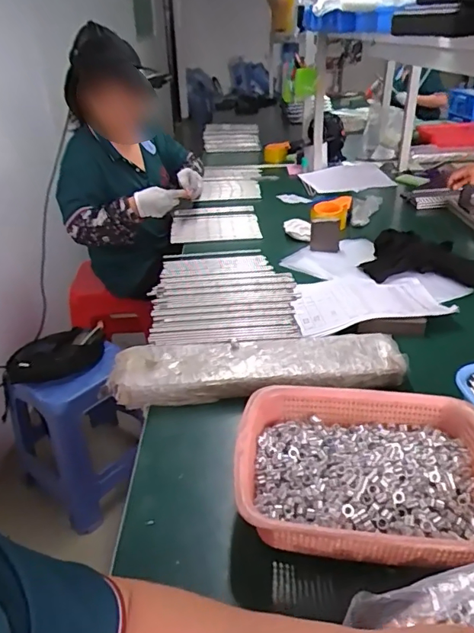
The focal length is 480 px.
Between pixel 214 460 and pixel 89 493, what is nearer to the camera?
pixel 214 460

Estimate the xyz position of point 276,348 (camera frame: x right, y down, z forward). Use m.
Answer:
(0.063, 0.050, 0.768)

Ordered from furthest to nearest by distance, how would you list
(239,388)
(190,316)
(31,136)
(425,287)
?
(31,136) → (425,287) → (190,316) → (239,388)

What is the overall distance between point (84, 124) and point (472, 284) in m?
1.005

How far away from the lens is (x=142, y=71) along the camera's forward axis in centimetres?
116.3

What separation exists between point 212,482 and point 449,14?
0.618 m

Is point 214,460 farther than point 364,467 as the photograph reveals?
Yes

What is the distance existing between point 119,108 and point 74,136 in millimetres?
137

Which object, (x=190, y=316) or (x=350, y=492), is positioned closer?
(x=350, y=492)

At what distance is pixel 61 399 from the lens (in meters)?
1.184

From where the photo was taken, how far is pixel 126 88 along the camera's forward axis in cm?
121.2

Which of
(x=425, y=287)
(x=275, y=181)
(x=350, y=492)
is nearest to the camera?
(x=350, y=492)

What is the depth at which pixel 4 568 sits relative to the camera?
0.914ft

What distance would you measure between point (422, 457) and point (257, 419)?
196 mm

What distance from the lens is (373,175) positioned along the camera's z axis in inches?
66.24

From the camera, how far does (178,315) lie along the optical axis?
0.825 metres

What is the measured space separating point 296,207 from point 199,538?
3.569ft

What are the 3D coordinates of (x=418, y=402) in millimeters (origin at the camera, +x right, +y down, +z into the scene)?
(232, 109, 615)

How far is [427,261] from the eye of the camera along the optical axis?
1.033 meters

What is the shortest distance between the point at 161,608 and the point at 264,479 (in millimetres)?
200

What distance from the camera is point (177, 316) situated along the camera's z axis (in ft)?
2.699

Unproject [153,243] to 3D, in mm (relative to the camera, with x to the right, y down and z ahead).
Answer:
(-250, -218, 1442)

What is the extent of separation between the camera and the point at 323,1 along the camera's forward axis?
948 millimetres
